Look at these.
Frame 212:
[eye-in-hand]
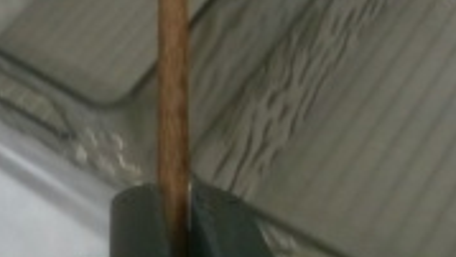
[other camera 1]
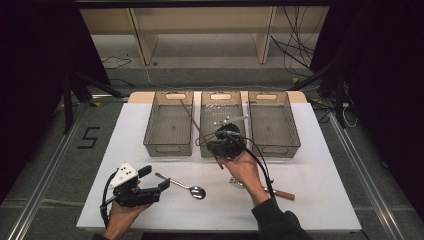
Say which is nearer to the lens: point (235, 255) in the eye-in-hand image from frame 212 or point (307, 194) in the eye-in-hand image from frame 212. point (235, 255) in the eye-in-hand image from frame 212
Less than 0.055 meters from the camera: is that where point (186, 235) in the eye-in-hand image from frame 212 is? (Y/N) N
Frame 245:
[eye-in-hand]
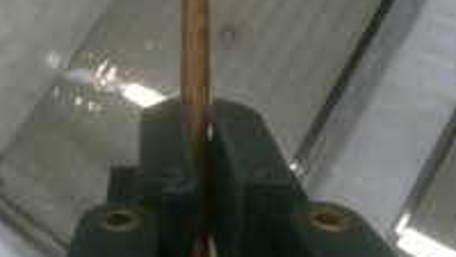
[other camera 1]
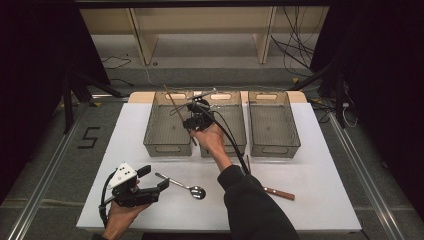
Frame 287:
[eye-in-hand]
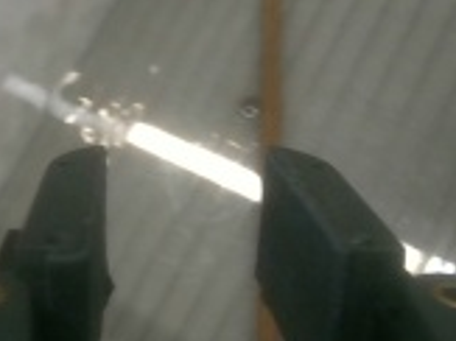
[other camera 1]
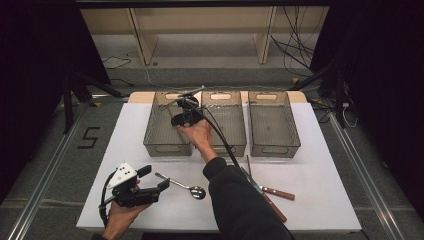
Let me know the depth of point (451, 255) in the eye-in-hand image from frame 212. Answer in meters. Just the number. 0.231
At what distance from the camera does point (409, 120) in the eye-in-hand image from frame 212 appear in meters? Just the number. 0.267
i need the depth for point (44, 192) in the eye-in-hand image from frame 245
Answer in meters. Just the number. 0.241
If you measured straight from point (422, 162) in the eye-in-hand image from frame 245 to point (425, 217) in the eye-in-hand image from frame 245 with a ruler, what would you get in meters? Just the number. 0.023
